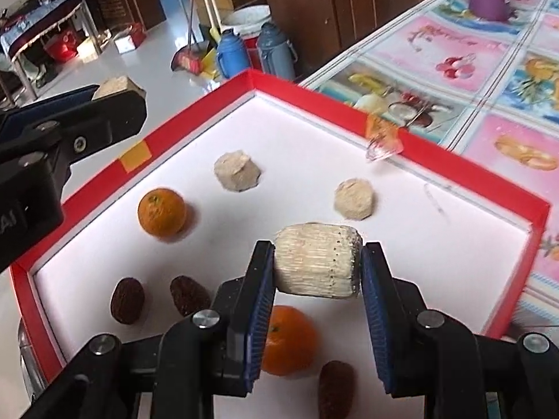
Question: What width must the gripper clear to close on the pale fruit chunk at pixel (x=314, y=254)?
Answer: roughly 0.027 m

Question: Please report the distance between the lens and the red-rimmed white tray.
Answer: roughly 0.196 m

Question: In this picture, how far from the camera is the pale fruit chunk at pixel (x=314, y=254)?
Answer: roughly 0.110 m

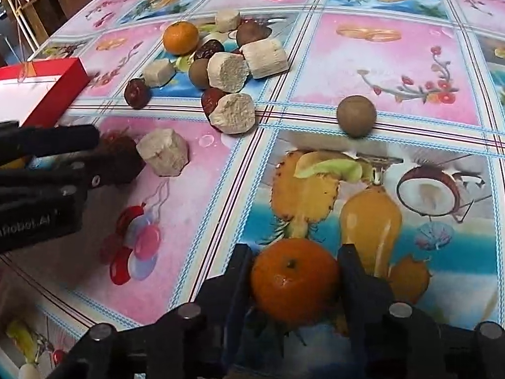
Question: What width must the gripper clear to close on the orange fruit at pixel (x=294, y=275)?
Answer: roughly 0.030 m

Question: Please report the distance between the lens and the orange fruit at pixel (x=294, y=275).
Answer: roughly 0.095 m

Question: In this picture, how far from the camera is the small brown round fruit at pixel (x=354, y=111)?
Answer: roughly 0.155 m

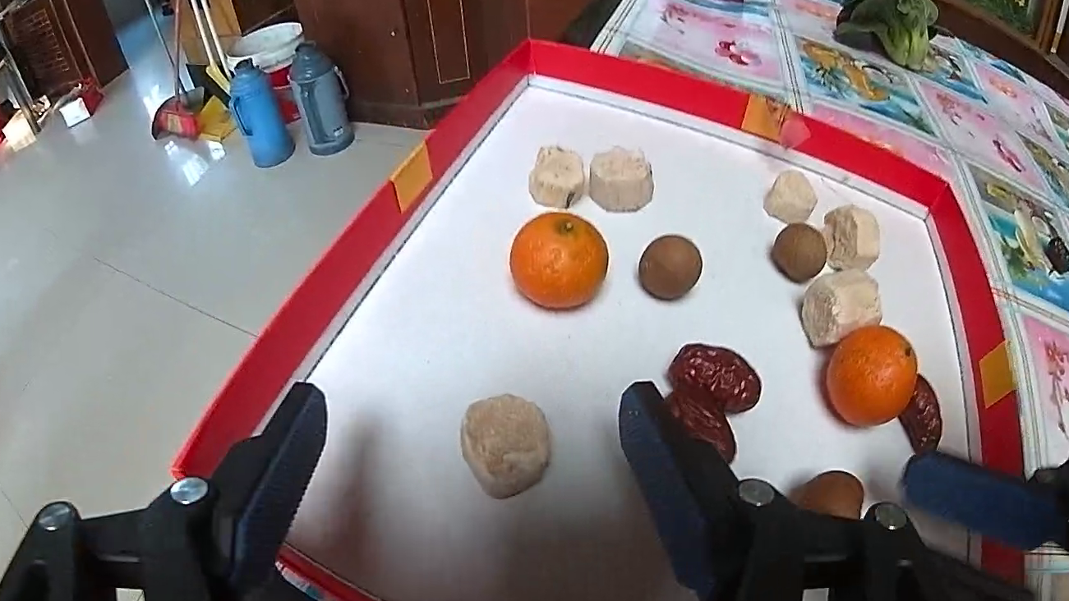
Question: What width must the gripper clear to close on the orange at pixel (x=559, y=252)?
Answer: roughly 0.032 m

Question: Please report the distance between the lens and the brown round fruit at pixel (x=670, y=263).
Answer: roughly 0.161 m

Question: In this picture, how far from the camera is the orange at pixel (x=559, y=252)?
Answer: roughly 0.154 m

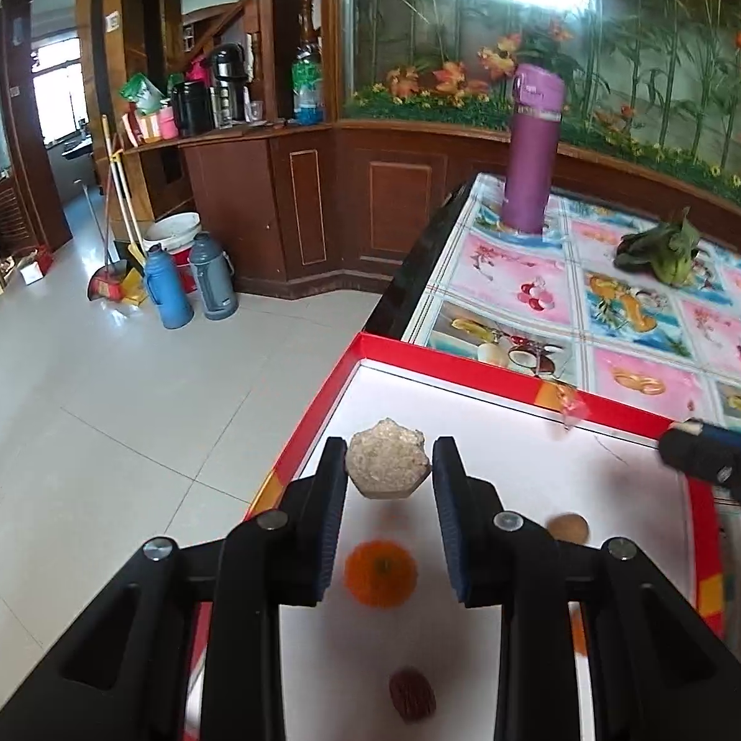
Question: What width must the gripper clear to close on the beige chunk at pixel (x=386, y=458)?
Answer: roughly 0.025 m

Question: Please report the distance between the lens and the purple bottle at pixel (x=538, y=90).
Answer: roughly 0.339 m

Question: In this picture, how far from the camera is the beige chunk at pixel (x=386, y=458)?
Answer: roughly 0.112 m

